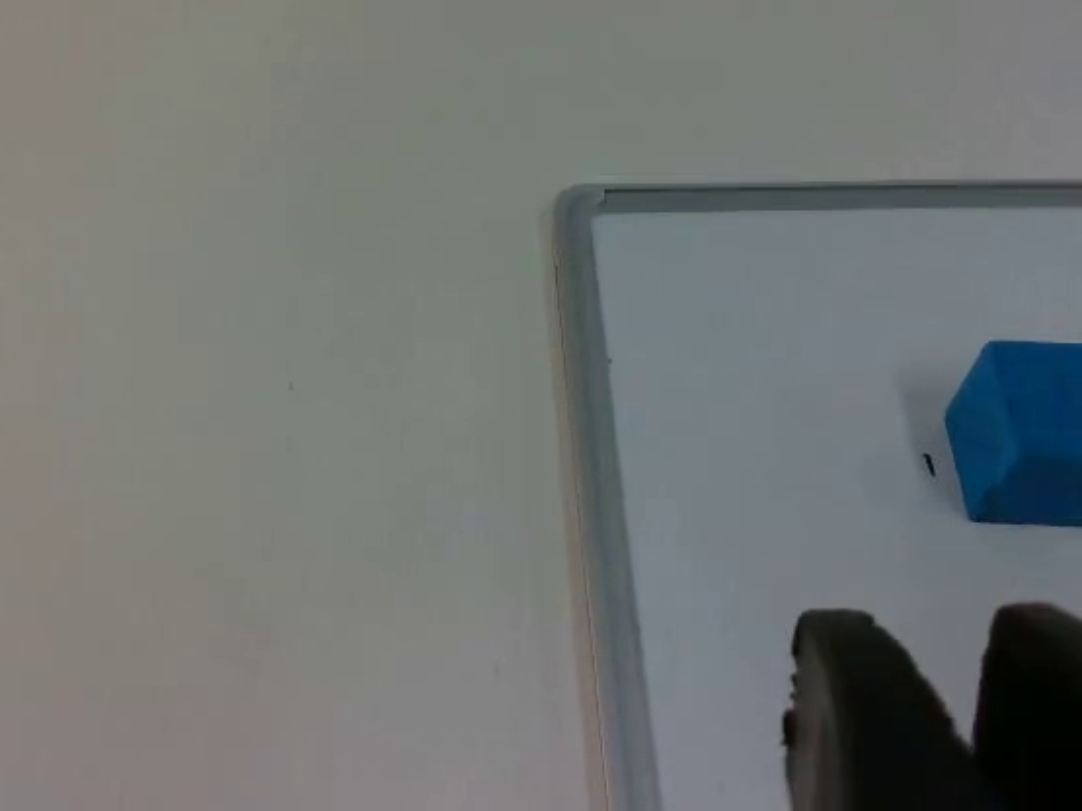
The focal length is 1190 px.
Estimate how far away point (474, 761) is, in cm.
39.3
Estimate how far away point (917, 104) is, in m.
0.592
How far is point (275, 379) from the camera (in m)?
0.481
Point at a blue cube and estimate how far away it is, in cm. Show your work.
Pixel: (1014, 412)
Opposite edges: (1013, 342), (1013, 521)
Size in pixels = 521 - 342 = 179 px
True size ≈ 6.6 cm
Depth = focal length * true size / size in pixels = 1190 * 6.6 / 179 = 43.9 cm
